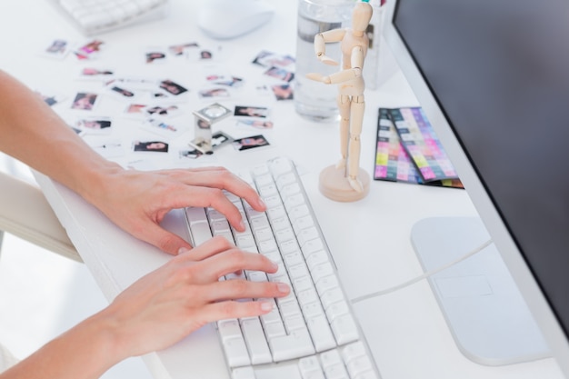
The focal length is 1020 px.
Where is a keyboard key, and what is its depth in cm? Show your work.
Location: (255, 341)
Edge pixels: (247, 318), (263, 363)
Size in pixels = sqrt((263 - 247)^2 + (363 - 318)^2) = 48 px
Actual size ≈ 4.2 cm
Distance from the camera = focal length * actual size / size in pixels = 1020 * 4.2 / 48 = 89.2 cm
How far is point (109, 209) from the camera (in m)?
1.048
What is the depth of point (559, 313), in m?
0.855
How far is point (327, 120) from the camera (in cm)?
126.1
